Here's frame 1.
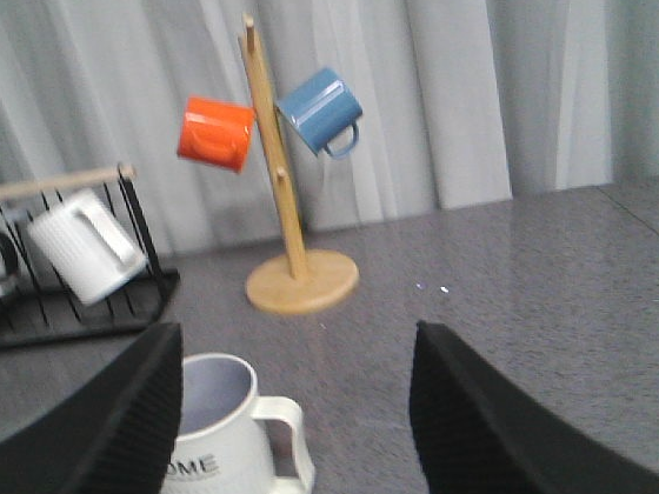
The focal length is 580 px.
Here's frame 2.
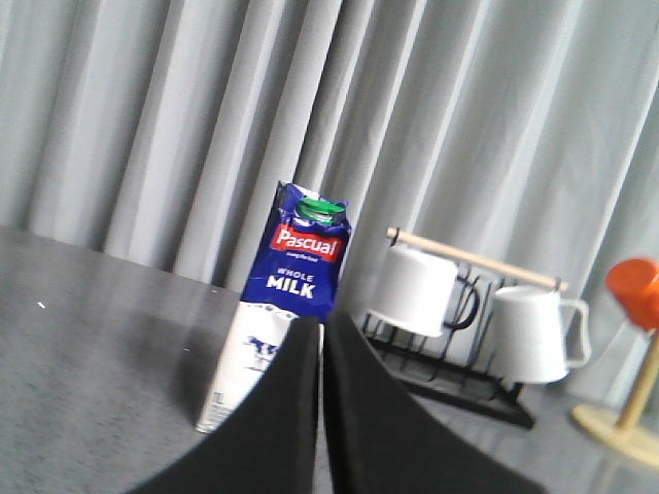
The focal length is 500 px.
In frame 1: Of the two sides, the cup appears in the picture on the left.
